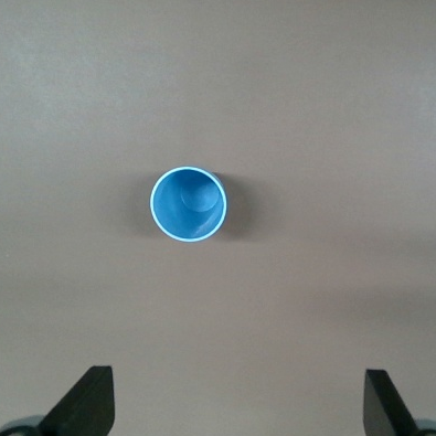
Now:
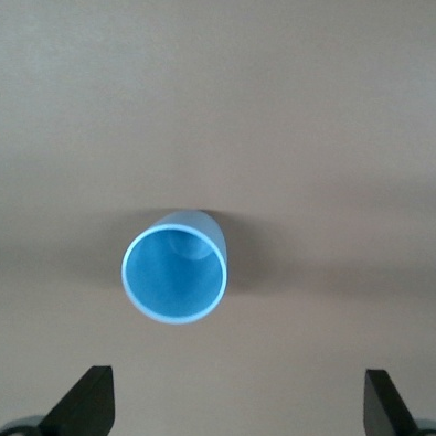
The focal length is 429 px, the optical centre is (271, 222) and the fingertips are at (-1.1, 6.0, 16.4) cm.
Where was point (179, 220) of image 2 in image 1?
[193, 166]
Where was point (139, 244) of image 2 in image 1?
[163, 183]
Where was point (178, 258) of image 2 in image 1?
[187, 209]
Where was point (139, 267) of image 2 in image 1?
[162, 201]
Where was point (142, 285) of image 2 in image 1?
[163, 214]
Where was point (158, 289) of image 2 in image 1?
[173, 222]
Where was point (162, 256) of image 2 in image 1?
[176, 203]
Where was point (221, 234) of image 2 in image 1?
[223, 185]
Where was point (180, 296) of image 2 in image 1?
[190, 228]
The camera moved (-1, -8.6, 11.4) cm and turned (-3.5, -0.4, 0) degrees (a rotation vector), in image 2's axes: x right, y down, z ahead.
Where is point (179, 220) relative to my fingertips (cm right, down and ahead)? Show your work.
In image 1: (193, 166)
Lens distortion: small
With the camera's turn undone = (193, 166) rotated by (3.5, 0.4, 0) degrees = (195, 139)
Parallax in y = 139 - 220 = -81 px
Pixels from centre = 139 - 222 = -83 px
Depth = (focal length · move down - pixels from centre · move ahead) / parallax = (429 · (-8.6) - (-83) · 11.4) / (-81) = (-3689.4 - (-946.2)) / (-81) = -2743.2 / (-81) = 33.9 cm
Right of the camera = (x - centre x) · depth / focal length = (179 - 271) · 33.9 / 429 = -7.3 cm
Down from the camera = (y - centre y) · depth / focal length = (220 - 222) · 33.9 / 429 = -0.2 cm
From the fingertips = (right, down, depth) - fingertips = (-7.3, -0.2, 33.9) - (-1.1, 6.0, 16.4) = (-6.2, -6.2, 17.5) cm
Between the fingers? no
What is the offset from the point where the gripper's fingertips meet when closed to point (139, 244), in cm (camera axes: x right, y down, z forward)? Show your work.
In image 1: (163, 183)
Lens distortion: small
With the camera's turn undone = (163, 183) rotated by (3.5, 0.4, 0) degrees = (165, 156)
Parallax in y = 156 - 244 = -88 px
Pixels from centre = 156 - 222 = -66 px
Depth = (focal length · move down - pixels from centre · move ahead) / parallax = (429 · (-8.6) - (-66) · 11.4) / (-88) = (-3689.4 - (-752.4)) / (-88) = -2937 / (-88) = 33.4 cm
Right of the camera = (x - centre x) · depth / focal length = (139 - 271) · 33.4 / 429 = -10.3 cm
Down from the camera = (y - centre y) · depth / focal length = (244 - 222) · 33.4 / 429 = 1.7 cm
From the fingertips = (right, down, depth) - fingertips = (-10.3, 1.7, 33.4) - (-1.1, 6.0, 16.4) = (-9.2, -4.3, 17.0) cm
Between the fingers? no
